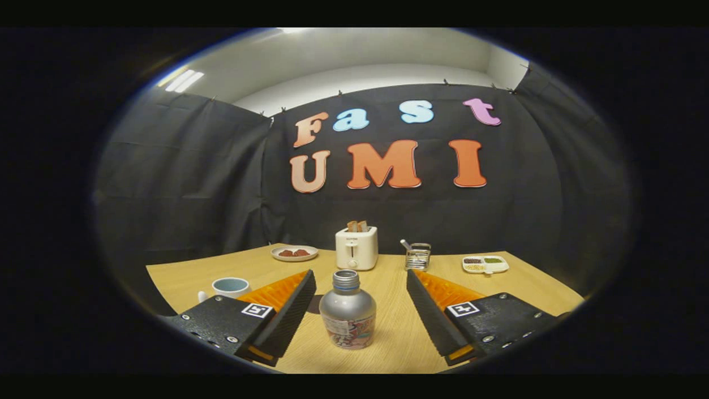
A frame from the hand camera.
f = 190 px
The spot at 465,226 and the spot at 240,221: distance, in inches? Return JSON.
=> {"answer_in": 48.2}
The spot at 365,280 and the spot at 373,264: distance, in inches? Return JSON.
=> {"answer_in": 4.3}
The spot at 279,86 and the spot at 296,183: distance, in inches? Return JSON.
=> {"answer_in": 51.4}
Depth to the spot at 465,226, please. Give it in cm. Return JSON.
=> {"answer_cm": 75.4}
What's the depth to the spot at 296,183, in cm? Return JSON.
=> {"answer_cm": 110.5}
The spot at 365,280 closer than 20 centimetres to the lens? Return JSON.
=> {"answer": false}
